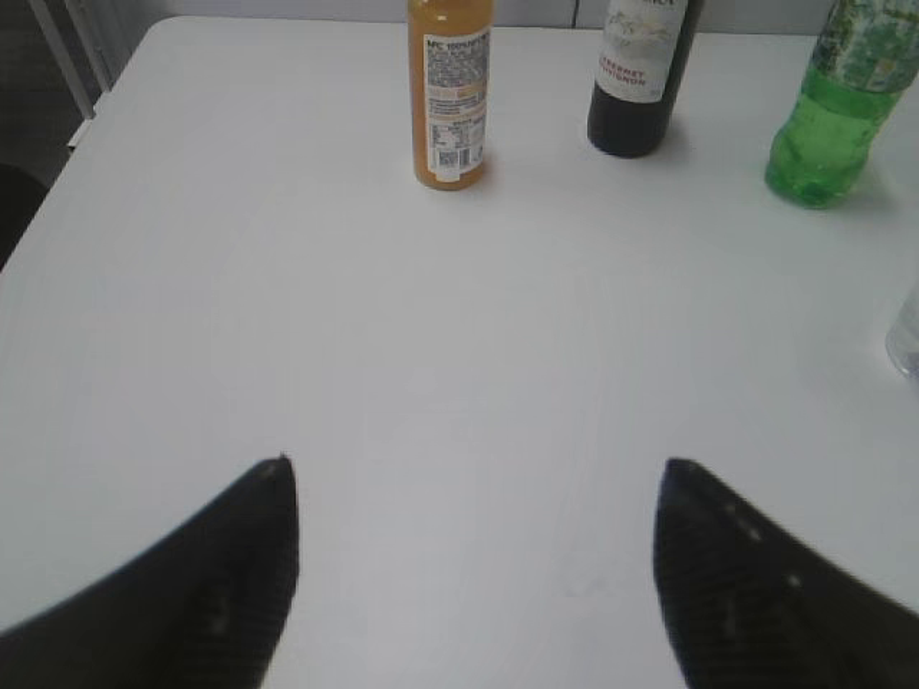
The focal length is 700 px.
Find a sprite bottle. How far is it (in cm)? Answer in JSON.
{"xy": [863, 65], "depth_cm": 43.2}
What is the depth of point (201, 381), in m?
0.403
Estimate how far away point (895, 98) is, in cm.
44.3
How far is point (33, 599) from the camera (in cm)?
32.6
